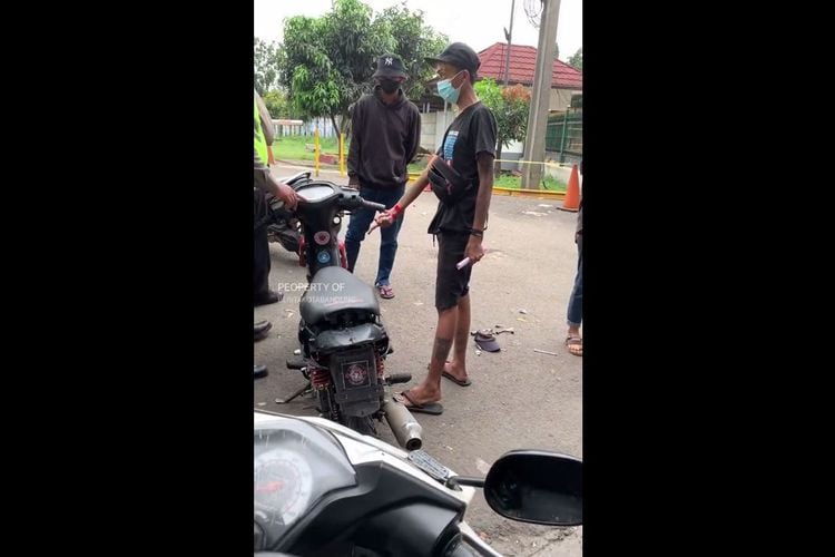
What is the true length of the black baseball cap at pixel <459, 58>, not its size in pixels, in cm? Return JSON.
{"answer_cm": 24.9}
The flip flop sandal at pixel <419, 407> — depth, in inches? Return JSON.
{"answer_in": 139.3}
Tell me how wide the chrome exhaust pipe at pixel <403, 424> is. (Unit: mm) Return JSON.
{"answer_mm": 91}
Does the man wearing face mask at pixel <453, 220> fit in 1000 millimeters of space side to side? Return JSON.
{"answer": true}
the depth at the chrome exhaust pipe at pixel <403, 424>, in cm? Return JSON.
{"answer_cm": 264.0}
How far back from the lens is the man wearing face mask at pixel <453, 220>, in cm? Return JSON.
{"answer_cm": 335.2}
